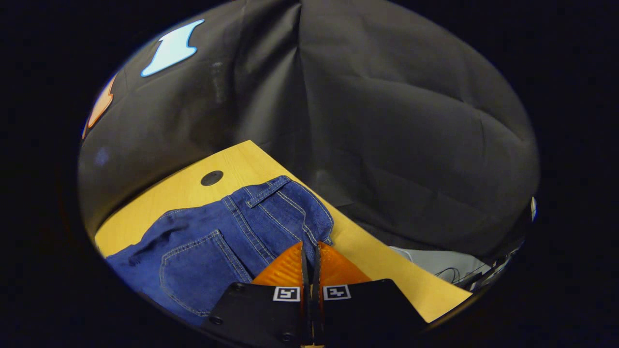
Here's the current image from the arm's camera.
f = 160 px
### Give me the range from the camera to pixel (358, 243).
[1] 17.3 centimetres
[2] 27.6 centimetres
1

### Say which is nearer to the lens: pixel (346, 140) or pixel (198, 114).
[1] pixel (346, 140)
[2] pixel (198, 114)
2

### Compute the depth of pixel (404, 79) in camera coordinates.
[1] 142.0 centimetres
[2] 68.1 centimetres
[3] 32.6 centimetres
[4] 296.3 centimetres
3

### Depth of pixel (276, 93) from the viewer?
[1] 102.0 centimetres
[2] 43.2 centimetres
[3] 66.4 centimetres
2

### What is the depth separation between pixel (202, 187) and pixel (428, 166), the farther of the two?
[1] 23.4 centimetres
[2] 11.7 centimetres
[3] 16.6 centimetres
2

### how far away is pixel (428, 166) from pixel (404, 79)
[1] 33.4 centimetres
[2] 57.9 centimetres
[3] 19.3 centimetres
1

